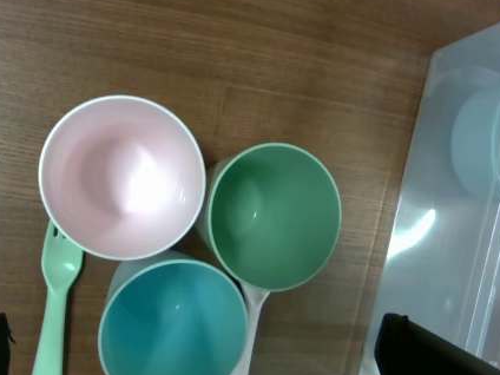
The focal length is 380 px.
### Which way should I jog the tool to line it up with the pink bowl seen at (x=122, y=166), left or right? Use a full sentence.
With the gripper as reference, the pink bowl seen at (x=122, y=166) sits to the left.

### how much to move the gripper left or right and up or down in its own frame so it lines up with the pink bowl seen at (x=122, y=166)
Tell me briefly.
You'd move 4.8 centimeters left and 2.2 centimeters down.

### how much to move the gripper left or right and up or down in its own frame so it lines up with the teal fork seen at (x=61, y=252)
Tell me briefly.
The gripper should go 8.6 centimeters left and 6.9 centimeters down.

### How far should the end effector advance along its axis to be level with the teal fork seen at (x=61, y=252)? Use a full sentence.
Along where the gripper points, the separation between its tips and the teal fork seen at (x=61, y=252) is 13.5 centimeters.

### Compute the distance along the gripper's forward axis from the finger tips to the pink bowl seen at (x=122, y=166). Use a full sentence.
Depth-wise, along the approach, the pink bowl seen at (x=122, y=166) lies in front of the fingers by 16.7 centimeters.

